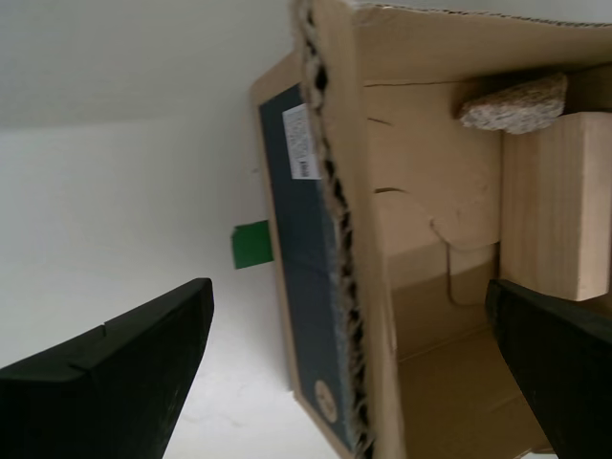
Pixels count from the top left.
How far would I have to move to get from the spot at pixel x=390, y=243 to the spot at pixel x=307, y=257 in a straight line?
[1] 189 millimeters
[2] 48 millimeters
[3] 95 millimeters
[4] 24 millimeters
[3]
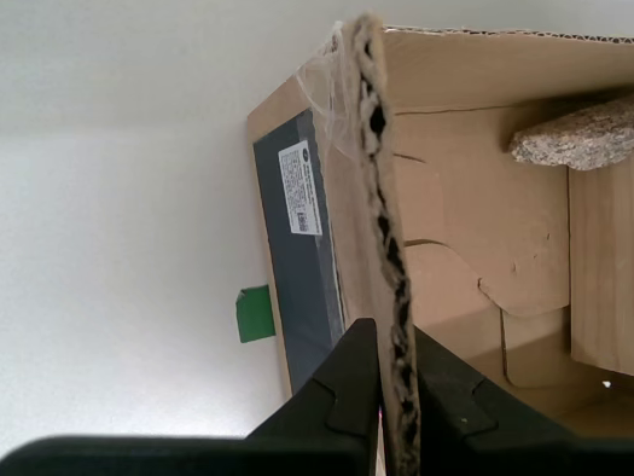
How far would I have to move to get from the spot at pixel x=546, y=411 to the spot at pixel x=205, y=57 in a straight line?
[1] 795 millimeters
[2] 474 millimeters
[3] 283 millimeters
[3]
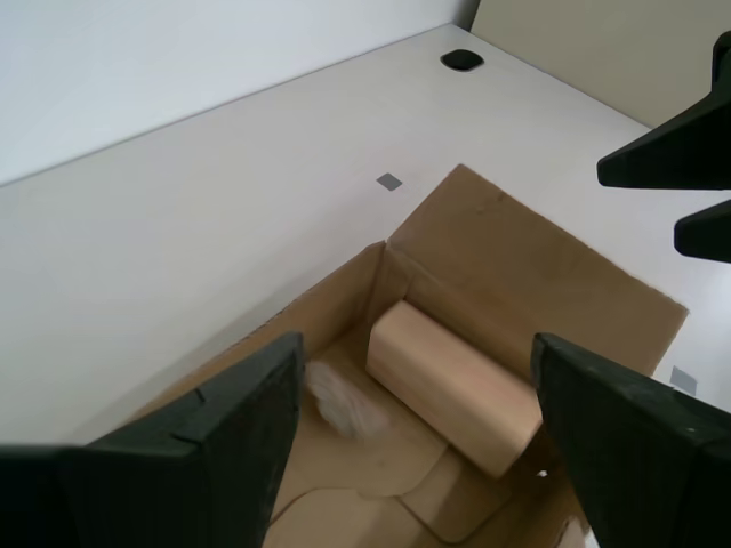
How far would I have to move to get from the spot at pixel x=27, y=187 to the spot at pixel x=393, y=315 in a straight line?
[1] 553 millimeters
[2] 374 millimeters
[2]
